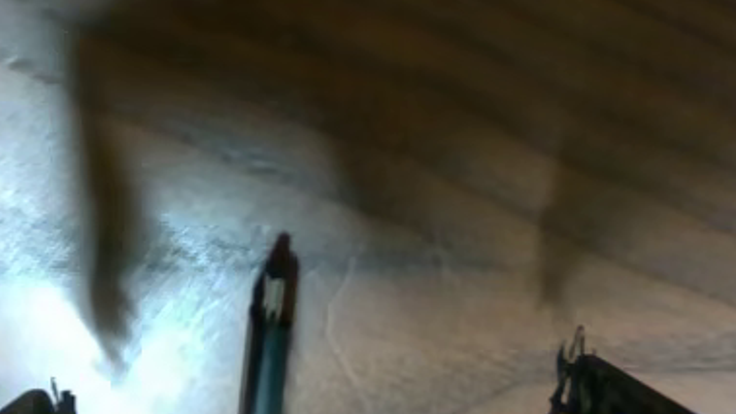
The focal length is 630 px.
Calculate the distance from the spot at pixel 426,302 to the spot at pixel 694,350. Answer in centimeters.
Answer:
5.3 centimeters.
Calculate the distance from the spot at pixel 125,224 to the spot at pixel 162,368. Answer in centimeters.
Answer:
2.9 centimeters.
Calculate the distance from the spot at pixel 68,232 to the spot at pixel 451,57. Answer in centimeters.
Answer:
6.5 centimeters.
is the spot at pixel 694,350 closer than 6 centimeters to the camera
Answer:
No.
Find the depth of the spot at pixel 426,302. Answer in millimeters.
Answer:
111 millimeters.
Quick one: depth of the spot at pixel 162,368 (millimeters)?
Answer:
108 millimeters.
